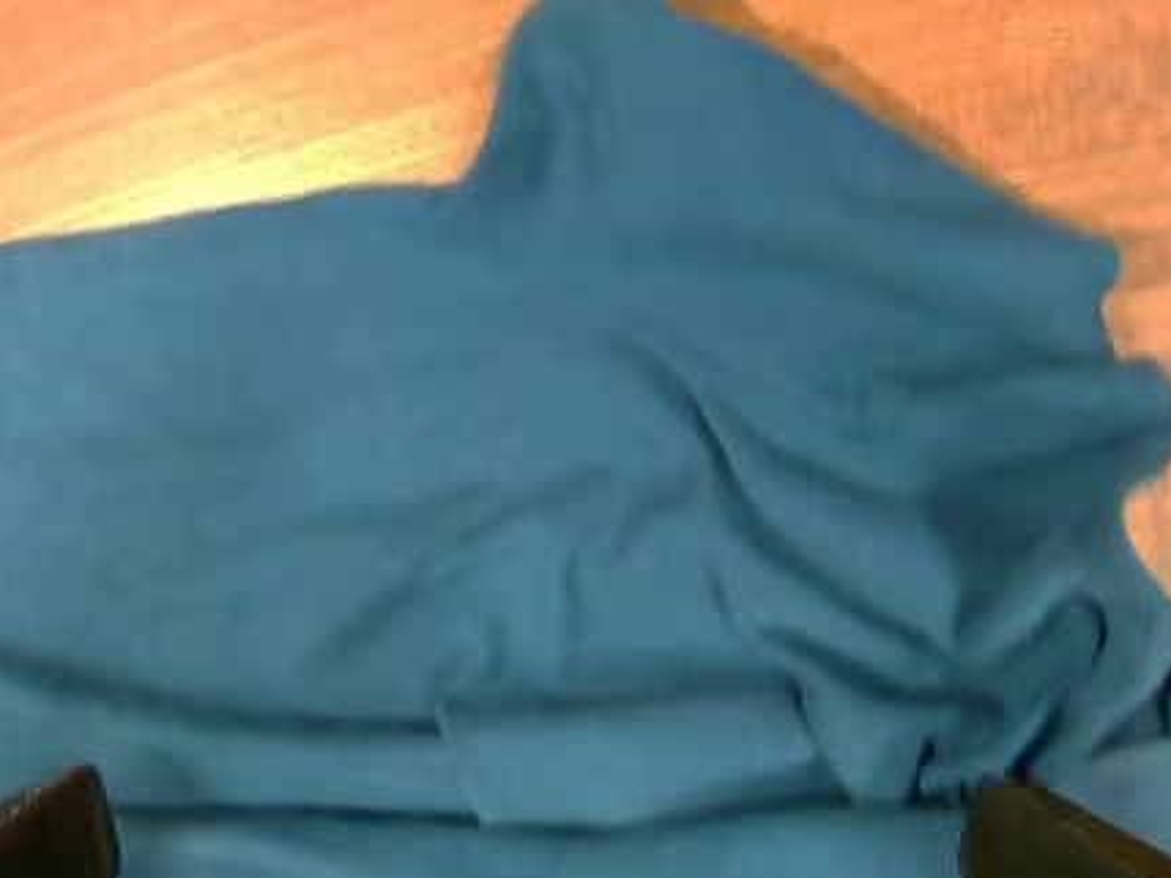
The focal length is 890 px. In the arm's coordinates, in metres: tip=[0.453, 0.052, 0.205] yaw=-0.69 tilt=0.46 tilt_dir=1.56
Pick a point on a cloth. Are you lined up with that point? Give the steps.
Cloth: pixel (507, 518)
Going straight down, the gripper lands at: (751, 552)
Offset right in the picture ≈ -0.088 m
Offset up in the picture ≈ 0.008 m
Picture right, in the arm's axes = (cos(yaw), sin(yaw)) = (cos(-0.69), sin(-0.69)) = (0.771, -0.637)
Picture up, in the arm's axes = (-sin(yaw), cos(yaw)) = (0.637, 0.771)
Move = offset right × picture right + offset up × picture up = -0.088 × (0.771, -0.637) + 0.008 × (0.637, 0.771) = (-0.063, 0.062) m
New position = tip + move = (0.453, 0.052) + (-0.063, 0.062) = (0.390, 0.114) m
Length of the move = √((-0.063)² + 0.062²) = 0.088 m
Lined up (within 0.02 m)? 0.088 ≥ 0.02, so no
